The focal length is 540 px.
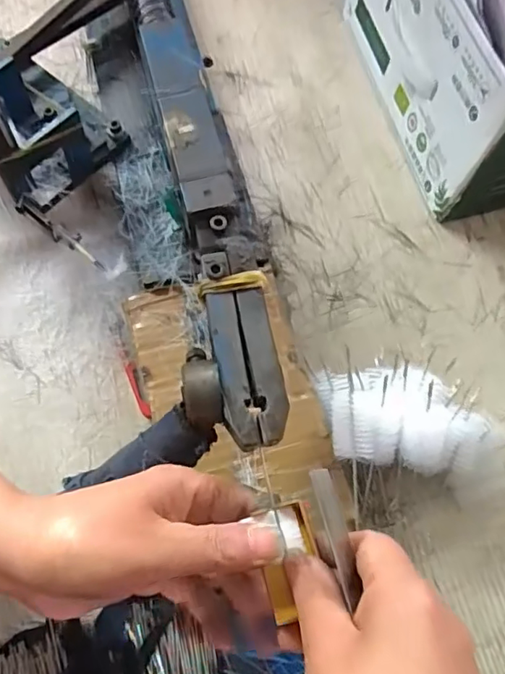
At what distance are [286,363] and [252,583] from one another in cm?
15.8

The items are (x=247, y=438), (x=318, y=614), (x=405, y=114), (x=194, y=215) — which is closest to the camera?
(x=318, y=614)

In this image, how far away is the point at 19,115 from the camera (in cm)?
43.0

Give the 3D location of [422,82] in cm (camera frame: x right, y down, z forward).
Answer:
(13.7, -21.4, 48.4)

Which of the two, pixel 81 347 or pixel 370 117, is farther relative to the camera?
pixel 370 117

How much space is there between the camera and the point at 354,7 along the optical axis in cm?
57.6

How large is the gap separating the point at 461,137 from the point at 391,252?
104mm

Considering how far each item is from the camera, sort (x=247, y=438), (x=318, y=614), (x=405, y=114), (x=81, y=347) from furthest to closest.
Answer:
(x=405, y=114), (x=81, y=347), (x=247, y=438), (x=318, y=614)

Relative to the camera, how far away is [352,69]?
22.01 inches

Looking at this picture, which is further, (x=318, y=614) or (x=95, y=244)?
(x=95, y=244)

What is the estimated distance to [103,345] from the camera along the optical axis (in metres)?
0.439

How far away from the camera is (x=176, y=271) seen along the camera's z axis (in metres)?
0.415

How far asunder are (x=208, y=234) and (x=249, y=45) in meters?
0.368

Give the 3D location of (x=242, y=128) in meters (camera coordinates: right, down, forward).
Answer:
(-0.017, -0.207, 0.549)

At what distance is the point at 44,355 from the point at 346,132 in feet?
1.177

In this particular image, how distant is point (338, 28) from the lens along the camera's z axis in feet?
2.023

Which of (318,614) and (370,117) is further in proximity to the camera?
(370,117)

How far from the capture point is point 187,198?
1.058ft

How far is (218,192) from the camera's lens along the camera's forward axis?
0.319 m

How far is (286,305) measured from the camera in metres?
0.429

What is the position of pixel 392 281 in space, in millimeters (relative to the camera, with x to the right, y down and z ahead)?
(116, -46, 488)

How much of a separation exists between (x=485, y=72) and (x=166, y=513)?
37.5 centimetres

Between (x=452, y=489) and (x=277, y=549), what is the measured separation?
20.7cm
